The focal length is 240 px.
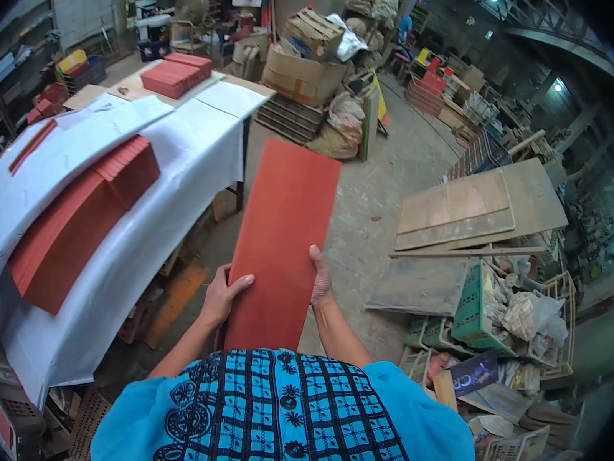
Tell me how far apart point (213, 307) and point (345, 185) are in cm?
158.9

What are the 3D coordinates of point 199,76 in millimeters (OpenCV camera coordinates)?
(-492, -728, 849)

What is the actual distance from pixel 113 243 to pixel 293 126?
1.559 meters

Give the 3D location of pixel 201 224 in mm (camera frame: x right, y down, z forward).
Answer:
(-573, -33, 1191)

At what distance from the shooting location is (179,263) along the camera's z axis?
1083 millimetres

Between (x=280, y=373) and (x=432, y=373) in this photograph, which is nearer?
(x=280, y=373)

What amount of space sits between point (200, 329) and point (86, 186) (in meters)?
0.502

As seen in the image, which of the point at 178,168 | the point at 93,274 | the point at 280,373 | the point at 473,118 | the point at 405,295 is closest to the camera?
the point at 280,373

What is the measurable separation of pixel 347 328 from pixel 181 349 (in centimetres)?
29.1

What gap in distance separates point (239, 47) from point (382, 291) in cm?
233.3

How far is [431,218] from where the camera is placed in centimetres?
152.9

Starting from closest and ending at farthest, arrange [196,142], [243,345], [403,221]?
[243,345] < [196,142] < [403,221]

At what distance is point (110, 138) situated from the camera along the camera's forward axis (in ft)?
1.553

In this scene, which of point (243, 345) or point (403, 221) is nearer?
point (243, 345)

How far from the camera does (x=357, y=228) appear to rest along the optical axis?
1.609 metres

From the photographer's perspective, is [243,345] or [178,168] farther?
[178,168]

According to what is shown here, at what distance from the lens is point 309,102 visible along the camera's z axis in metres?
1.501

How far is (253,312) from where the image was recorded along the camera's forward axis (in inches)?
15.57

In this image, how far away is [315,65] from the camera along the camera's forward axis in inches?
49.81

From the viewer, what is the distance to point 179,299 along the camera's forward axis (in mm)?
1100

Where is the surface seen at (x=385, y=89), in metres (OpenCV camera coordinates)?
(1.086, -1.891, 2.645)

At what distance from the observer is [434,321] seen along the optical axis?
1.084 metres

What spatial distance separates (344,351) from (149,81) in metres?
1.347
